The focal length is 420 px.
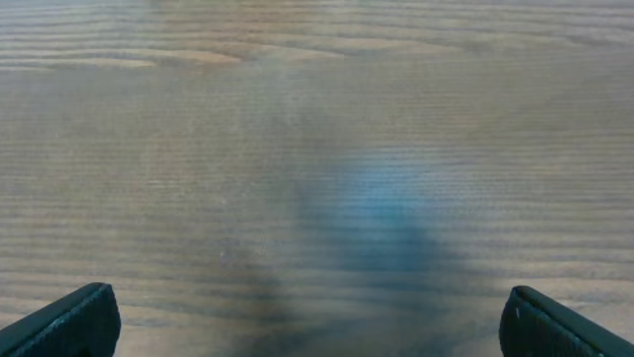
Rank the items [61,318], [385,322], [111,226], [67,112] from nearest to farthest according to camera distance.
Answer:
[61,318] → [385,322] → [111,226] → [67,112]

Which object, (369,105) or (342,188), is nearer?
(342,188)

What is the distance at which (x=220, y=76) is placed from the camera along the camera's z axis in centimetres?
28.8

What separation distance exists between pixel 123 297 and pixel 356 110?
17.1 centimetres

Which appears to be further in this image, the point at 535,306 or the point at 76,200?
the point at 76,200

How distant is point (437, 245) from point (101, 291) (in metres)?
0.169

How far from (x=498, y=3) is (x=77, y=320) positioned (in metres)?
0.357

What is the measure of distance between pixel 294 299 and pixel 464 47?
217 millimetres

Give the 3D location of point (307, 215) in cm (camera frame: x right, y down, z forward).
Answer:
(-0.5, 2.0, 22.9)

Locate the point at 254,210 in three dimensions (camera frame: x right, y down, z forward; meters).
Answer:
(-0.034, 0.017, 0.231)

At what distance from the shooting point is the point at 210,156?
0.251m

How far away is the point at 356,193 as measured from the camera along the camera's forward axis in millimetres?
236

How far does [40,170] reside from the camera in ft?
0.809

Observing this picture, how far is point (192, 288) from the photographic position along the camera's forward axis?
0.681 feet

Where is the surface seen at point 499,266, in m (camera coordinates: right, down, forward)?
(0.091, 0.043, 0.213)

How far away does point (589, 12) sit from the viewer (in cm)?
32.3

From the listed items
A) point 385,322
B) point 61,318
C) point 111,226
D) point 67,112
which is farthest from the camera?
point 67,112

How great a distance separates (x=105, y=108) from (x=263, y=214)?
13.8cm

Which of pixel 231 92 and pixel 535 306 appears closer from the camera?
pixel 535 306

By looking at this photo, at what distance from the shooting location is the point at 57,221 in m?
0.228

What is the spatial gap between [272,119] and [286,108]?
0.041ft

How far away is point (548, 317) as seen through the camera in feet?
0.265

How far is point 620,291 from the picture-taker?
0.205 m
